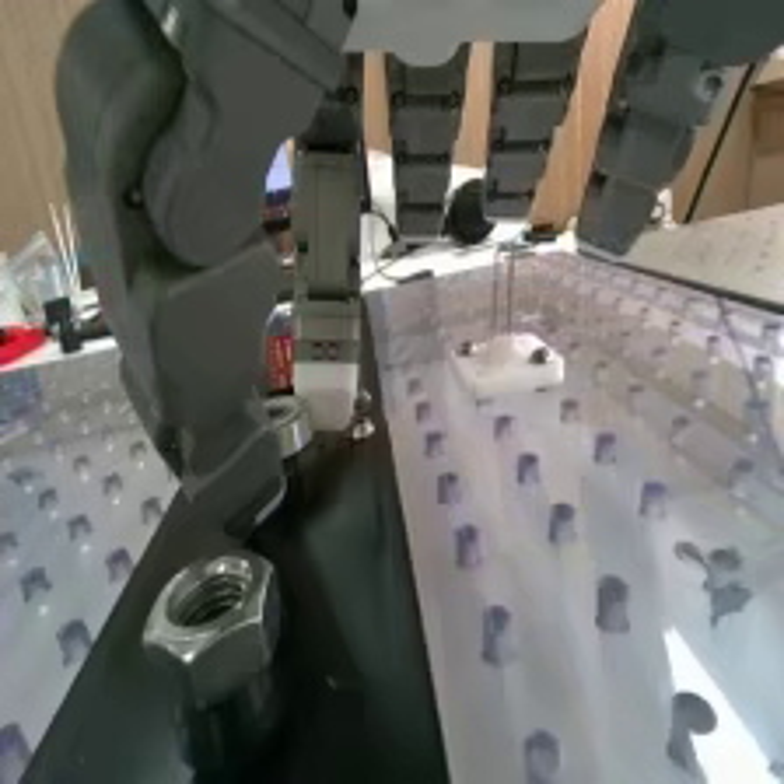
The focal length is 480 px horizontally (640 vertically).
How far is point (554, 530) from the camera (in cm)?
11.7
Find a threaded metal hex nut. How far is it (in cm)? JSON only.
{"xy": [215, 624], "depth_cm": 6.9}
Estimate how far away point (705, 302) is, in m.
0.24
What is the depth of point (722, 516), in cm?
11.1
